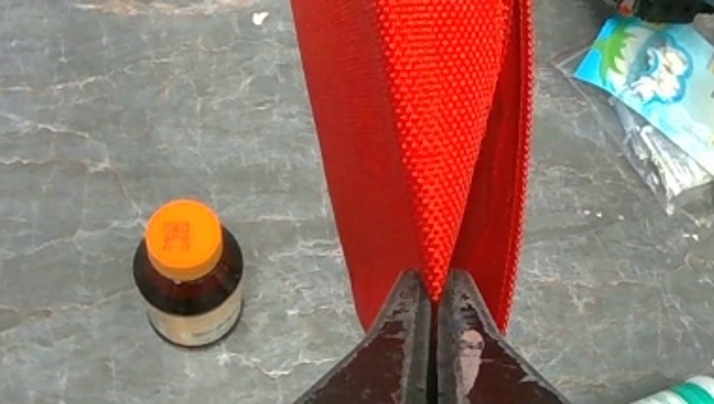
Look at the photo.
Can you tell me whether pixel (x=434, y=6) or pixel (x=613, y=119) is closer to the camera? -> pixel (x=434, y=6)
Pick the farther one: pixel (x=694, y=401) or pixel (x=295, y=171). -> pixel (x=295, y=171)
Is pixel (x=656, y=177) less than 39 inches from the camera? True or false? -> true
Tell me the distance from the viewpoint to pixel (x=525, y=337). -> ~16.7 inches
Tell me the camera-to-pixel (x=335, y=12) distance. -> ~5.5 inches
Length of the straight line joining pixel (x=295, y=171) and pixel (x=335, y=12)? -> ~12.3 inches
